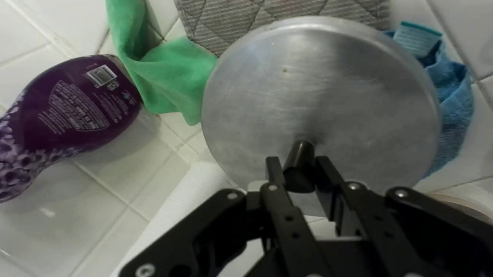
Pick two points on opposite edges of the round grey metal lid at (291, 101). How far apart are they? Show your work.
Actual size: about 13.5 cm
Endpoints: (203, 97), (438, 109)
Apparent size = sqrt((438 - 203)^2 + (109 - 97)^2) = 235 px
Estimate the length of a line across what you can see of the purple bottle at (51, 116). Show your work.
Actual size: about 8.5 cm
Endpoints: (31, 81), (74, 156)
Apparent size = sqrt((74 - 31)^2 + (156 - 81)^2) = 86 px
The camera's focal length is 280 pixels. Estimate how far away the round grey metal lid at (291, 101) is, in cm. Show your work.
Depth = focal length * actual size / apparent size = 280 * 13.5 / 235 = 16.1 cm
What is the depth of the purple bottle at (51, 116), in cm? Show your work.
Depth = focal length * actual size / apparent size = 280 * 8.5 / 86 = 27.7 cm
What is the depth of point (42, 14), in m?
0.361
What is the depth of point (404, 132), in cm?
15.9
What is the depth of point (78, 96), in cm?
30.5
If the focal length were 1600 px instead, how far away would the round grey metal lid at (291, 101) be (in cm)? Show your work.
Depth = focal length * actual size / apparent size = 1600 * 13.5 / 235 = 91.9 cm
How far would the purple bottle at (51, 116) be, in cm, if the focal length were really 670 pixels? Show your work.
Depth = focal length * actual size / apparent size = 670 * 8.5 / 86 = 66.2 cm
